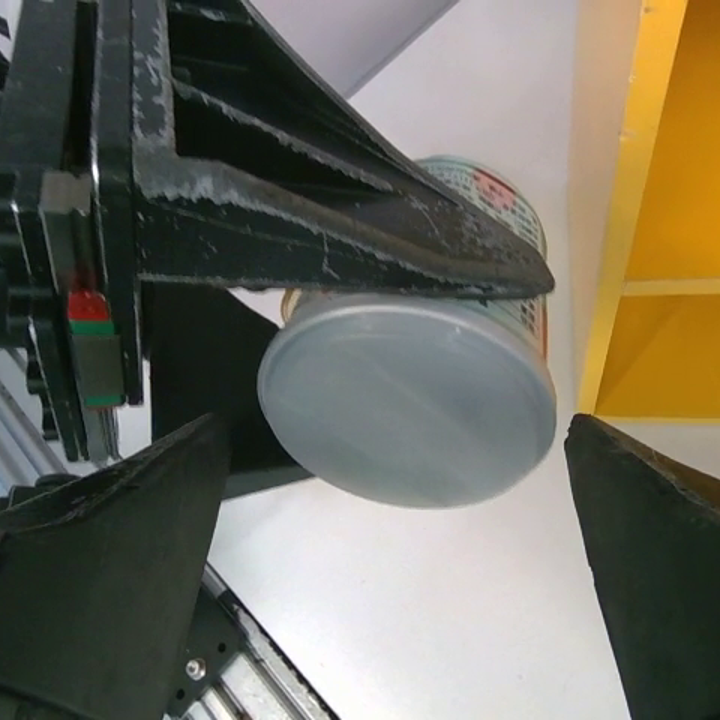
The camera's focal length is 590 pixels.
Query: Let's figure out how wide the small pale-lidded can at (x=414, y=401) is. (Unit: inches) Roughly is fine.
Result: 3
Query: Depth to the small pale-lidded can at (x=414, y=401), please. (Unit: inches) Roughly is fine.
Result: 5
